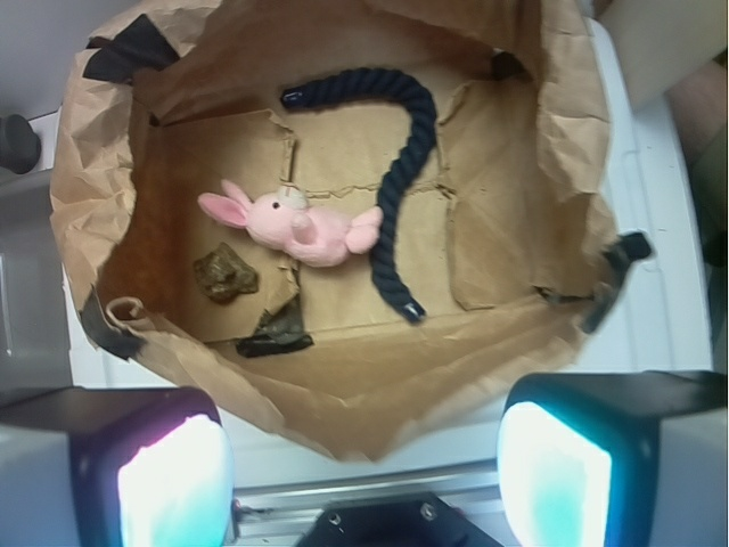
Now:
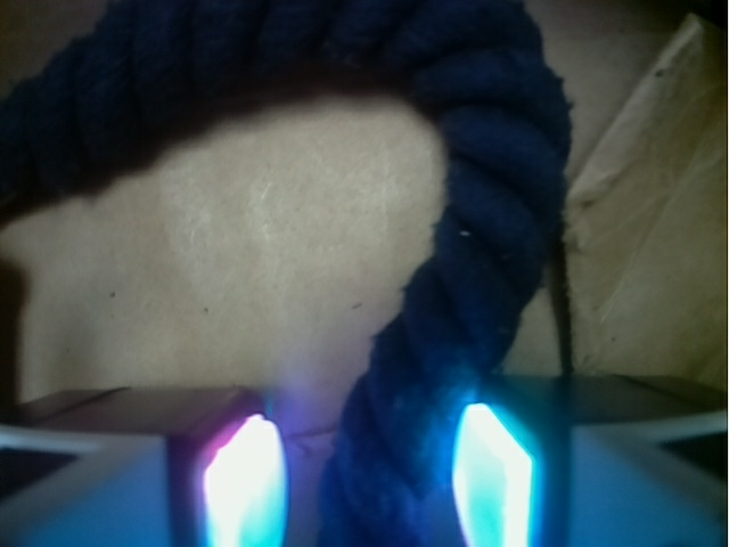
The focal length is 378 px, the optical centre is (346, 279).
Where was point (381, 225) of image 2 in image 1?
[393, 133]
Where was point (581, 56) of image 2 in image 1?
[450, 87]
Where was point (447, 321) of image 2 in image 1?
[409, 153]
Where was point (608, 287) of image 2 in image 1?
[453, 149]
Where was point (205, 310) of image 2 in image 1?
[343, 155]
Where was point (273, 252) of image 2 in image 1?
[363, 139]
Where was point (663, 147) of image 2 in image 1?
[469, 112]
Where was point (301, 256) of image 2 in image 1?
[371, 141]
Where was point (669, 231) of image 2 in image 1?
[471, 134]
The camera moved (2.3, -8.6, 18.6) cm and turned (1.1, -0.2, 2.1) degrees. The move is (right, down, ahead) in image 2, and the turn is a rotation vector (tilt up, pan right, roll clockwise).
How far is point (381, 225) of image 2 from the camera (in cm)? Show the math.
Same point in image 1: (393, 133)
Lens distortion: small
Without the rotation = (393, 133) rotated by (-1.1, 0.2, -2.1) degrees = (389, 140)
Parallax in y = 140 − 225 = -85 px
Pixels from centre = 140 − 279 = -139 px
Depth = (focal length × move down − pixels from centre × move ahead) ÷ parallax = (378 × (-8.6) − (-139) × 18.6) ÷ (-85) = (-3250.8 − (-2585.4)) ÷ (-85) = -665.4 ÷ (-85) = 7.8 cm
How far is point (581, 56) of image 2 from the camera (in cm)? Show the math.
Same point in image 1: (450, 87)
Lens distortion: too large to triangulate
Depth ≈ 6.4 cm
